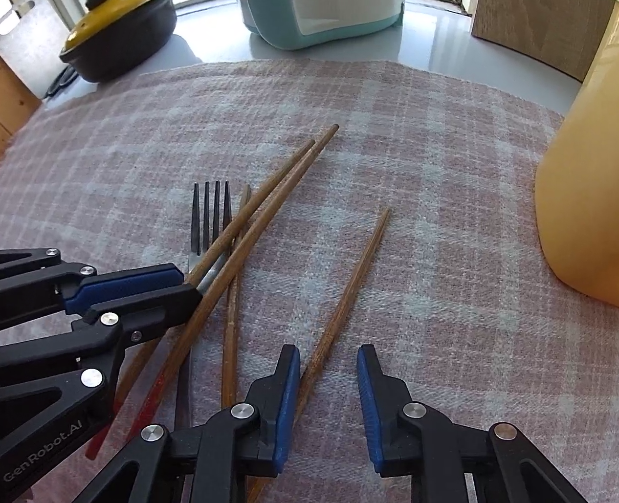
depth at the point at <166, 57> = 26.4 cm.
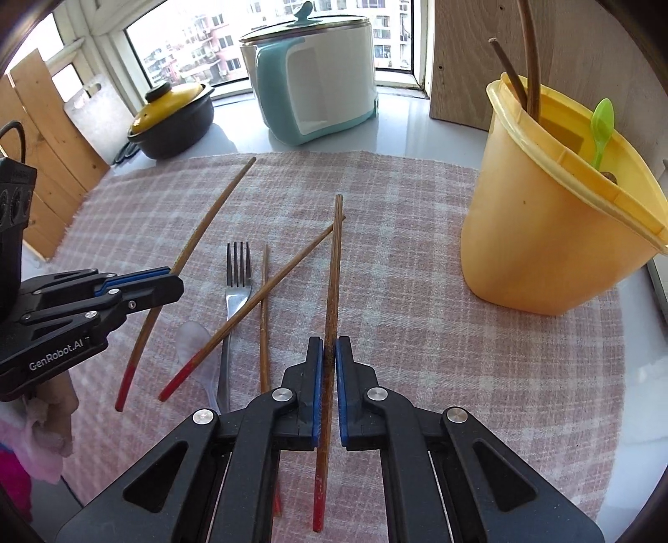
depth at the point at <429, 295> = 18.4 cm.
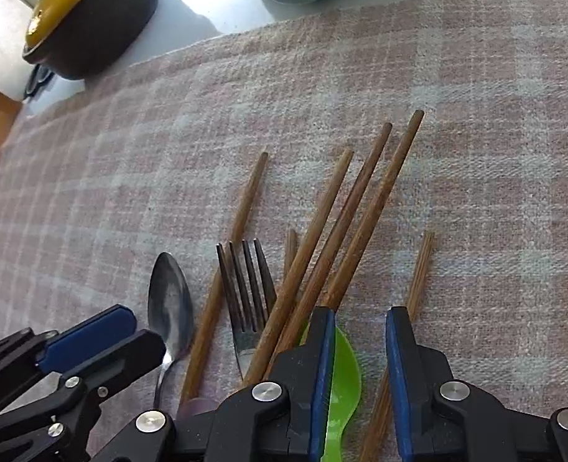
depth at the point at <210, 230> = 18.6 cm.
